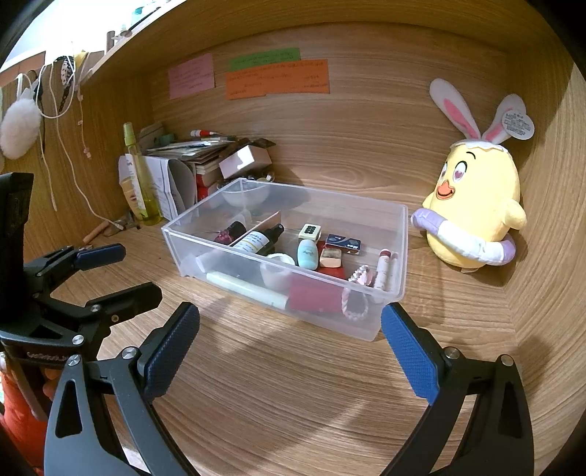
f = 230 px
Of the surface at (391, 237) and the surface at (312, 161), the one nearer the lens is the surface at (391, 237).
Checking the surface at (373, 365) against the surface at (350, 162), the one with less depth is the surface at (373, 365).
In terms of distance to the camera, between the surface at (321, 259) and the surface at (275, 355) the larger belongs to the surface at (321, 259).
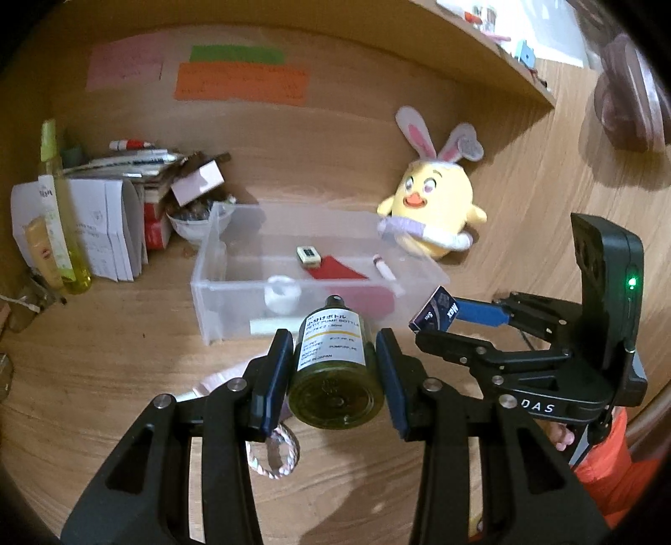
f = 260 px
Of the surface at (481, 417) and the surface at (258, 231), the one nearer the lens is the surface at (481, 417).
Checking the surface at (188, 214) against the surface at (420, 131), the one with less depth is the surface at (188, 214).
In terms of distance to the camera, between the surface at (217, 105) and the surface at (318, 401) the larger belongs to the surface at (217, 105).
